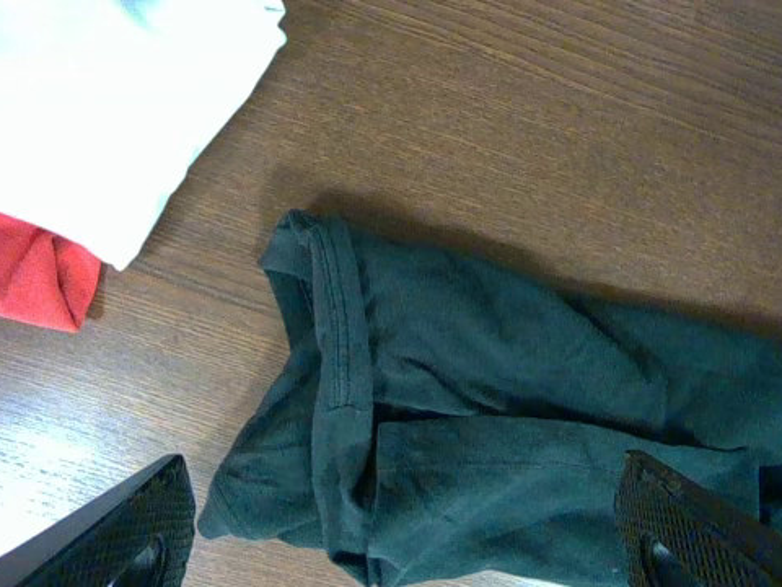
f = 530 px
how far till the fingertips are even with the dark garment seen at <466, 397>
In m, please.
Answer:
about 0.147 m
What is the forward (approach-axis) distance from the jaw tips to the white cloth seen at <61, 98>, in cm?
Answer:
about 15.9 cm
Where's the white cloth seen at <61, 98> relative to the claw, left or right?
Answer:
left
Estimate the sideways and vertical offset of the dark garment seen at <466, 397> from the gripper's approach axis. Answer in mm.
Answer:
30 mm right; 92 mm down
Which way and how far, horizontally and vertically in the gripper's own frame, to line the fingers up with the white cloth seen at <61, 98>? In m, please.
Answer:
0.144 m left; 0.049 m up
